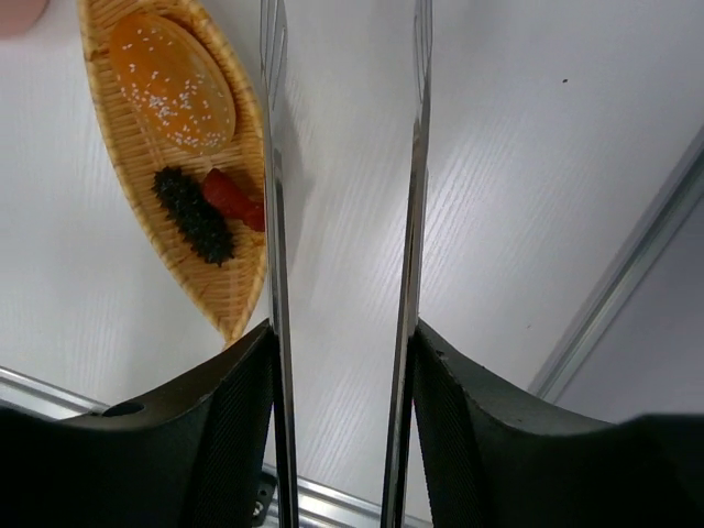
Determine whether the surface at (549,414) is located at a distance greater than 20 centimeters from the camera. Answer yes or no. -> No.
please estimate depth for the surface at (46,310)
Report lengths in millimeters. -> The camera sees the surface at (46,310) at a depth of 372 millimeters.
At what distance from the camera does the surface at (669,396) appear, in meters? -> In this image, the depth of the surface at (669,396) is roughly 0.324 meters.
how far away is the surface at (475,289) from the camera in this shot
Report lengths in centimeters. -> From the lens, the surface at (475,289) is about 31.1 centimeters away.
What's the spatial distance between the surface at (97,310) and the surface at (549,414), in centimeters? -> The straight-line distance between the surface at (97,310) and the surface at (549,414) is 38.4 centimeters.
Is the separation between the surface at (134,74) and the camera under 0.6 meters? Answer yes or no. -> Yes.
